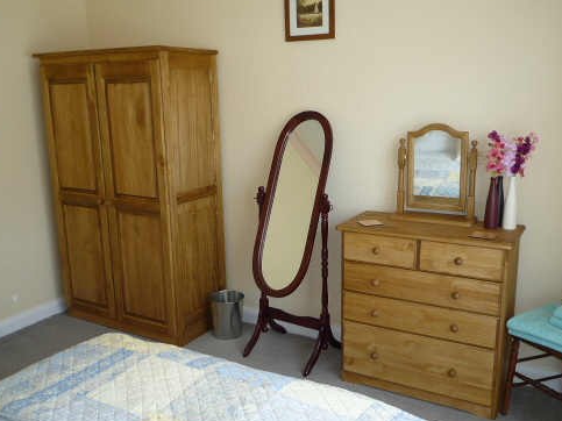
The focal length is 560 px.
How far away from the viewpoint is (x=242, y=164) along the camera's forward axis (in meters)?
3.63

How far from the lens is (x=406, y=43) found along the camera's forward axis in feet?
9.73

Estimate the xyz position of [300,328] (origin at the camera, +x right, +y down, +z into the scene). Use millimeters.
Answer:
(128, 763, 3579)

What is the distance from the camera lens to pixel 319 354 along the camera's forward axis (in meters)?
3.22

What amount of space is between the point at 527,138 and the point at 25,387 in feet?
7.60

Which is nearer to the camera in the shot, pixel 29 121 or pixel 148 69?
pixel 148 69

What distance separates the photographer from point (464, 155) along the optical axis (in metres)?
2.80

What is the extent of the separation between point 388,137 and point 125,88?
154 centimetres

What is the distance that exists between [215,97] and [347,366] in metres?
1.84

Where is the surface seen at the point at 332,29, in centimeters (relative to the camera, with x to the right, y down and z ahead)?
(29, -101, 315)

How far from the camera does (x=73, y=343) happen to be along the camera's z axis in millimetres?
3504

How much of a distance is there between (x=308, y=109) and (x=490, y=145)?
3.54 ft

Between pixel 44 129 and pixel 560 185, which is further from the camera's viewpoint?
pixel 44 129

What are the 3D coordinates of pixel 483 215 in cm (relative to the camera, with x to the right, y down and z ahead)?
(106, 3, 290)

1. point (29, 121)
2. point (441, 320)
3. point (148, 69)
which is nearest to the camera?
point (441, 320)

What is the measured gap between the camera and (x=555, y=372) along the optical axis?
2.85m

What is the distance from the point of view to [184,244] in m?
3.43

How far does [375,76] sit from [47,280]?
8.65 ft

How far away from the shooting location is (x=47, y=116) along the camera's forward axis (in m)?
3.63

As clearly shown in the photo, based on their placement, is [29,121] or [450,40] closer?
[450,40]

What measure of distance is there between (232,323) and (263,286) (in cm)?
46

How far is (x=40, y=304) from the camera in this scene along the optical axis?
12.7 ft

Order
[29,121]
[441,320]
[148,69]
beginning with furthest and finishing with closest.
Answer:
[29,121] → [148,69] → [441,320]
